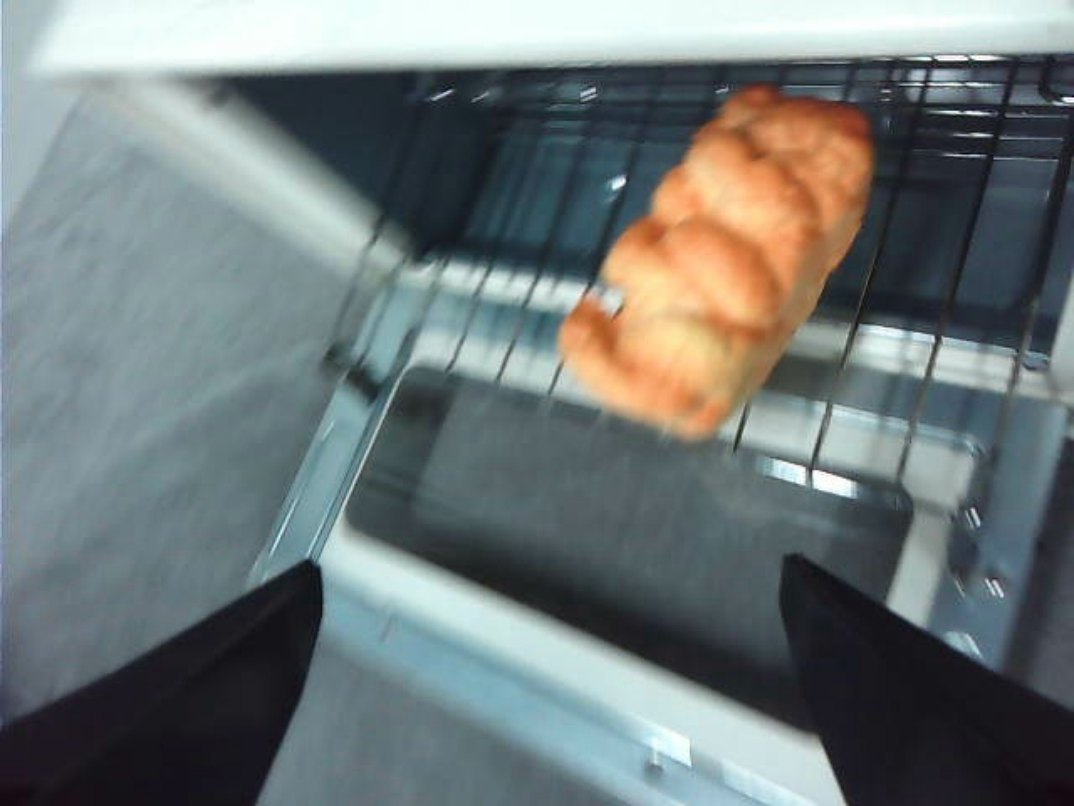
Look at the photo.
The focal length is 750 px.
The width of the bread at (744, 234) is 57 millimetres.
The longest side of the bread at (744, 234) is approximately 104 millimetres.
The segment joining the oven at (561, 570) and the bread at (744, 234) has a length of 175 millimetres.
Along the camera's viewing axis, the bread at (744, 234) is 207 millimetres out.
